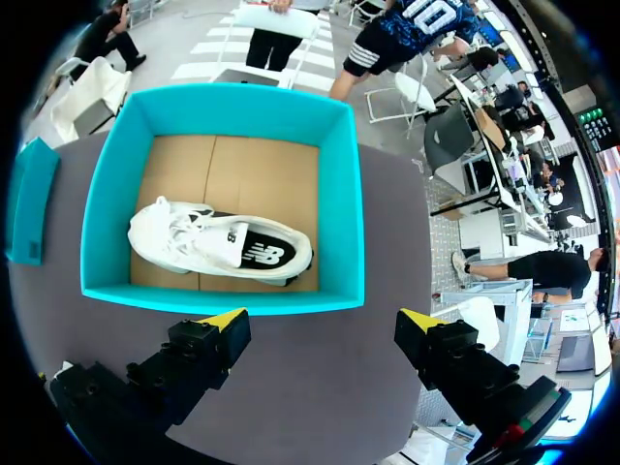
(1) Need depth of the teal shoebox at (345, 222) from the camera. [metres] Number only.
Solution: 0.280
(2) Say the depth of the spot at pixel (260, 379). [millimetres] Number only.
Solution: 294
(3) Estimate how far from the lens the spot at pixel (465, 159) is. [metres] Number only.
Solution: 2.106
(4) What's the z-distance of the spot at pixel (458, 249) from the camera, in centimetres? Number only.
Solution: 175.9
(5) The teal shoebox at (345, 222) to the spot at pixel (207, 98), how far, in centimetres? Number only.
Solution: 28.8
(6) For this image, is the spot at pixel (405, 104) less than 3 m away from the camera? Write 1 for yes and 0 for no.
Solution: 1
